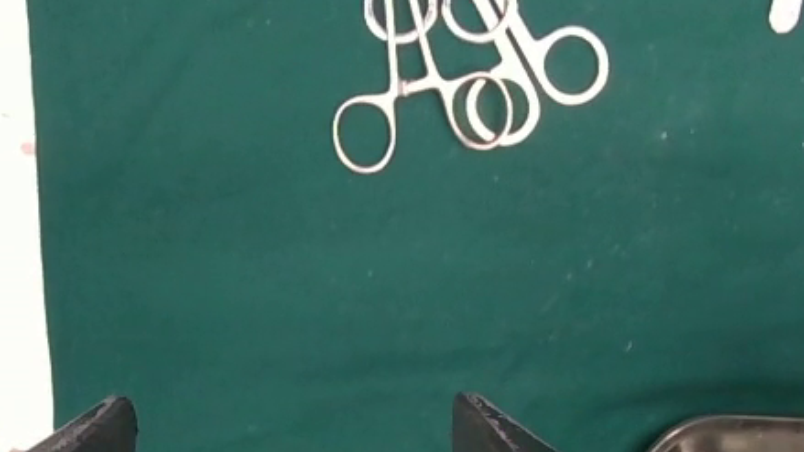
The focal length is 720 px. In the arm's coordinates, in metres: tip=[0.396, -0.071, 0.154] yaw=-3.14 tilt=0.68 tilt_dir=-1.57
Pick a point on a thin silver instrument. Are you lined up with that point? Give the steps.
Thin silver instrument: pixel (788, 15)
Spot straight below the gripper: (309, 295)
Gap right in the picture ≈ 0.181 m
Gap up in the picture ≈ 0.108 m
Picture right, in the arm's axes = (cos(yaw), sin(yaw)) = (cos(-3.14), sin(-3.14)) = (-1.000, -0.002)
Picture up, in the arm's axes = (-sin(yaw), cos(yaw)) = (0.002, -1.000)
Move = gap right × picture right + gap up × picture up = 0.181 × (-1.000, -0.002) + 0.108 × (0.002, -1.000) = (-0.181, -0.108) m
New position = tip + move = (0.396, -0.071) + (-0.181, -0.108) = (0.215, -0.179) m
Length of the move = √((-0.181)² + (-0.108)²) = 0.211 m
Lined up (within 0.02 m)? 0.211 ≥ 0.02, so no
